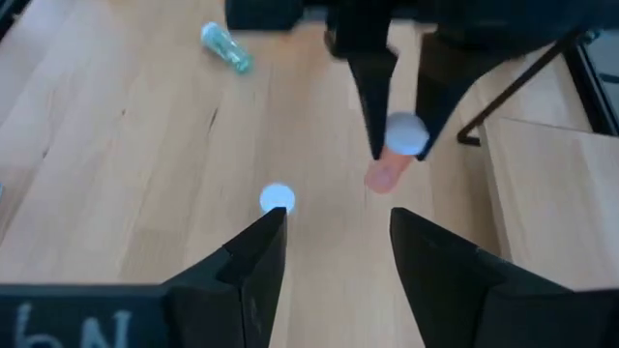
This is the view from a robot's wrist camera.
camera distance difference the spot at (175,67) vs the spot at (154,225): 7.6 centimetres.
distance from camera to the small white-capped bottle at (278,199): 23.7 centimetres.
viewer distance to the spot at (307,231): 29.3 centimetres.
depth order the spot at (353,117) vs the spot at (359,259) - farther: The spot at (353,117).
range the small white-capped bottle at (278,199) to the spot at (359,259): 10.6 centimetres.
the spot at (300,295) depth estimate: 26.8 centimetres.
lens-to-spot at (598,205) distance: 30.4 centimetres.
